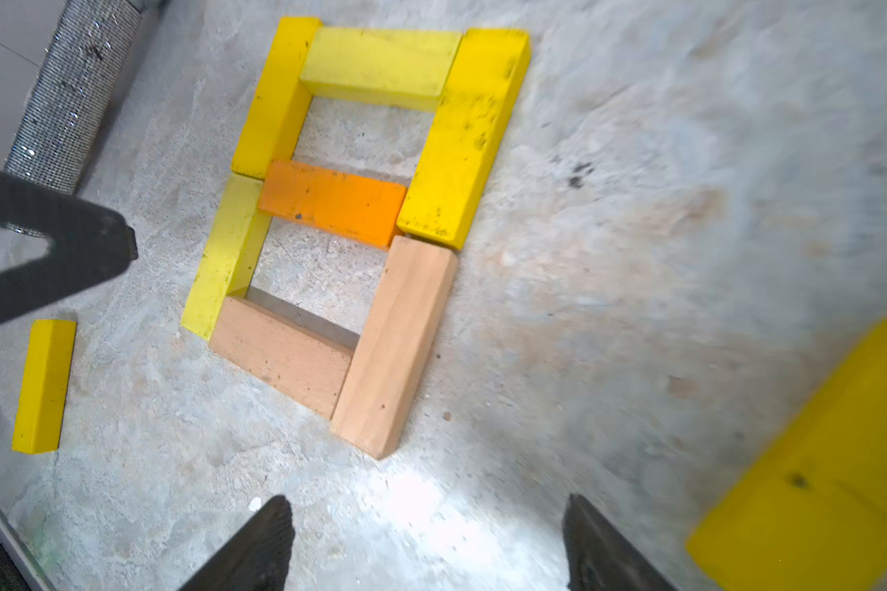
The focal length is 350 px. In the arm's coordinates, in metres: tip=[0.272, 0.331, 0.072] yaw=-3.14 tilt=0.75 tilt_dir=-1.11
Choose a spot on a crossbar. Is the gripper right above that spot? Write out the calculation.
Crossbar: pixel (333, 208)
Where the gripper would land: (475, 465)
Offset right in the picture ≈ -0.066 m
Offset up in the picture ≈ 0.113 m
Picture right, in the arm's axes = (cos(yaw), sin(yaw)) = (cos(-3.14), sin(-3.14)) = (-1.000, -0.002)
Picture up, in the arm's axes = (-sin(yaw), cos(yaw)) = (0.002, -1.000)
Move = offset right × picture right + offset up × picture up = -0.066 × (-1.000, -0.002) + 0.113 × (0.002, -1.000) = (0.066, -0.113) m
New position = tip + move = (0.272, 0.331) + (0.066, -0.113) = (0.338, 0.218) m
Length of the move = √(0.066² + (-0.113)²) = 0.131 m
Lined up (within 0.02 m)? 0.131 ≥ 0.02, so no
